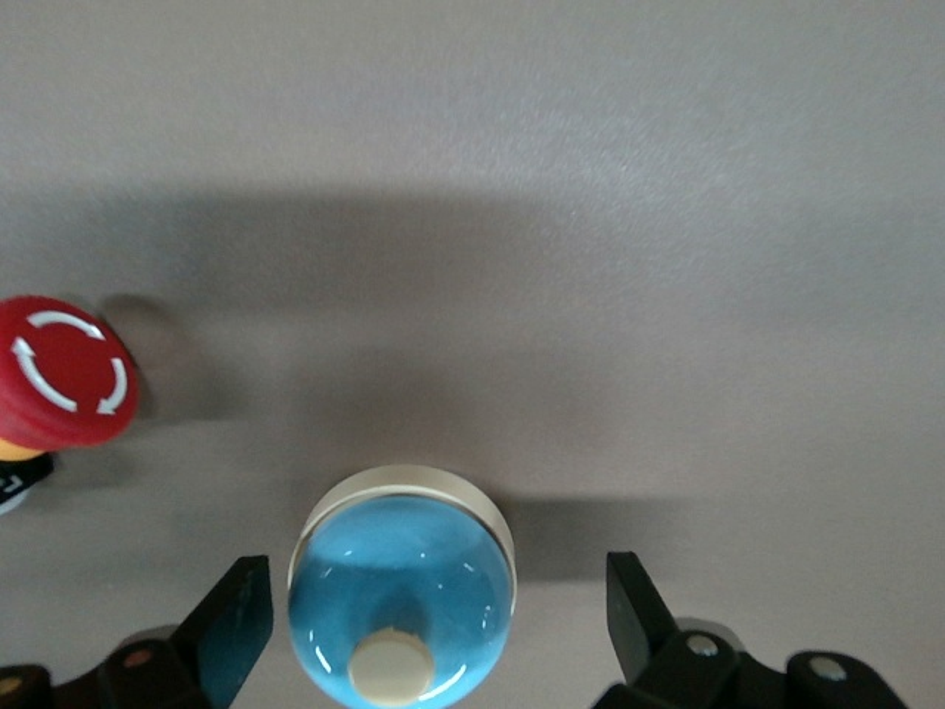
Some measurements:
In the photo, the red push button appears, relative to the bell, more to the left.
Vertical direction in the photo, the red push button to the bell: down.
